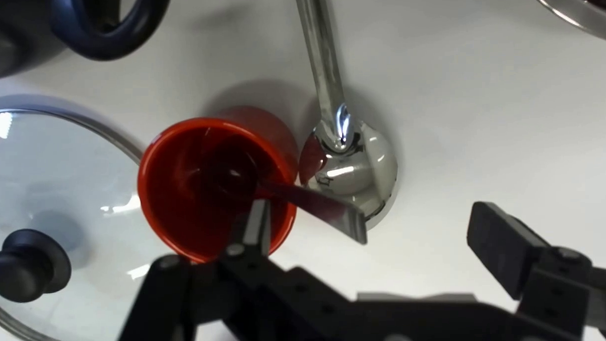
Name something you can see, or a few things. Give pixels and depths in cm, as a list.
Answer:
- thin grey spoon (324, 207): 15.0 cm
- large serving spoon (349, 171): 26.4 cm
- red mug (215, 186): 27.4 cm

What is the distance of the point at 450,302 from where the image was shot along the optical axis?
9.8 centimetres

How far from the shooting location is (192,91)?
272 millimetres

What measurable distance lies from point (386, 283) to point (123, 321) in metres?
0.254

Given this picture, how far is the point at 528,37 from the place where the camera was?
0.240 m

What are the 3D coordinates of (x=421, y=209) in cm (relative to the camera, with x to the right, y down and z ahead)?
(9.3, 3.0, 28.7)

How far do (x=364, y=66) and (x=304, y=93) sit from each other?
46 mm

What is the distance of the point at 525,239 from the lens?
0.421ft

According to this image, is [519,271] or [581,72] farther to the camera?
[581,72]

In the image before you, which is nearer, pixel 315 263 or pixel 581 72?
pixel 581 72

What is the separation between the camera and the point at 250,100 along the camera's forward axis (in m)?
0.270

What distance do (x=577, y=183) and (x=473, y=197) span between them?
0.240ft

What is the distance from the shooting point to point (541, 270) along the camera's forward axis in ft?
0.341

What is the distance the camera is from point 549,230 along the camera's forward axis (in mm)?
285

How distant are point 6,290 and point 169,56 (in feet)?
0.724

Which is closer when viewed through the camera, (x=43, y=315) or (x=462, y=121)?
(x=462, y=121)

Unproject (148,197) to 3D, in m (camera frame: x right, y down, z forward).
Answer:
(-0.090, 0.016, 0.210)

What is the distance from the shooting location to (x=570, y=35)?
0.780 feet
